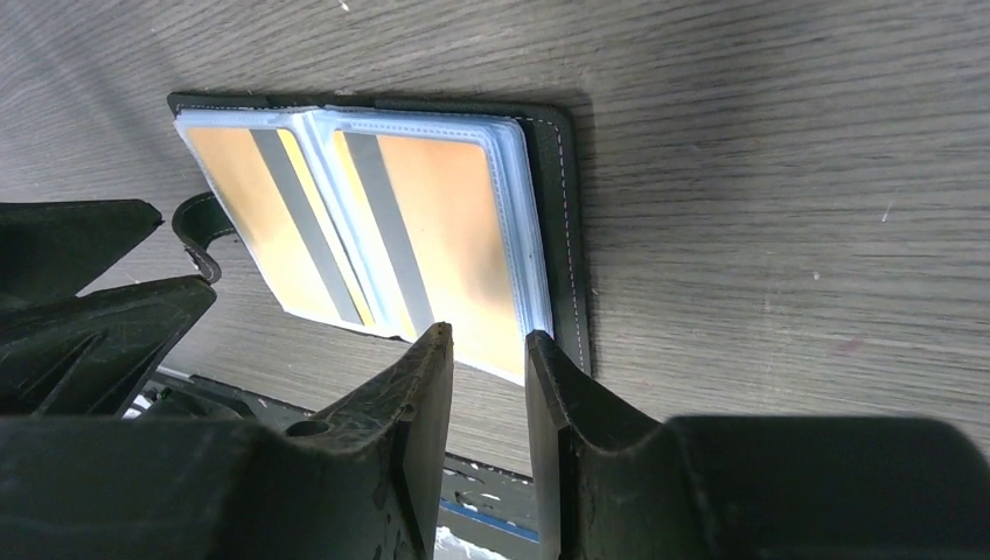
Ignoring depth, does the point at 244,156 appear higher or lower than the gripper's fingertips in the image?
higher
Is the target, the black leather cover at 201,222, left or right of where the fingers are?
left
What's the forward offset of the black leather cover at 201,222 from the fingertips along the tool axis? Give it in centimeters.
about 7.0 centimeters
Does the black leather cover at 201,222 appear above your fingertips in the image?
yes
